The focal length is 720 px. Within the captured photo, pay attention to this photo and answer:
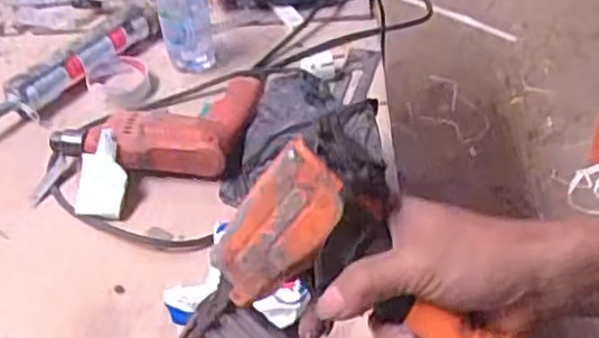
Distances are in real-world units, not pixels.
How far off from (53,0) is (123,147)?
0.39 meters

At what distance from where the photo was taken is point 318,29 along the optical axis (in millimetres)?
1019

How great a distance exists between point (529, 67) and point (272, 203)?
6.297ft

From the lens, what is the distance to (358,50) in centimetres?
98.3

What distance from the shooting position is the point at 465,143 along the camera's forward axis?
6.178 feet

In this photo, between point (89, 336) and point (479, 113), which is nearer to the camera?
point (89, 336)

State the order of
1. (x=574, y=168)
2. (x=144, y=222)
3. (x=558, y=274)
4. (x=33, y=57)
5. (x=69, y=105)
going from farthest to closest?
1. (x=574, y=168)
2. (x=33, y=57)
3. (x=69, y=105)
4. (x=144, y=222)
5. (x=558, y=274)

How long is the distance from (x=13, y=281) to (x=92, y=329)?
0.12 meters

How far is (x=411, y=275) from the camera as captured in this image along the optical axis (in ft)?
1.25

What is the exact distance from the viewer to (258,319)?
446mm

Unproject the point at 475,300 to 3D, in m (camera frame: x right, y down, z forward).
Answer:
(0.092, 0.069, 0.381)

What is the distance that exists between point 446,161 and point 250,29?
913 millimetres

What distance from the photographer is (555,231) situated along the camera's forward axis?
39.4 centimetres

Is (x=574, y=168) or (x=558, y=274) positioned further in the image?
(x=574, y=168)

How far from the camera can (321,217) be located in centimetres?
39.6

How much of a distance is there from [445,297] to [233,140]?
1.632 feet

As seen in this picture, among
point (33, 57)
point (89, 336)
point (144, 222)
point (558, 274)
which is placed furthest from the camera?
point (33, 57)

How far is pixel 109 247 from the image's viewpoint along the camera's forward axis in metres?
0.78

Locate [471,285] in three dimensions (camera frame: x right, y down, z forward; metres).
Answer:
(0.089, 0.060, 0.374)

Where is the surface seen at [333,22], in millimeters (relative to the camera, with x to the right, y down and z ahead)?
(48, -210, 1035)

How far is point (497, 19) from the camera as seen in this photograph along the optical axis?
2.44 m

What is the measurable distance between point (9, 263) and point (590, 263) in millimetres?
611

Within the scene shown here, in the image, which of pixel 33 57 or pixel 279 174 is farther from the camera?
pixel 33 57
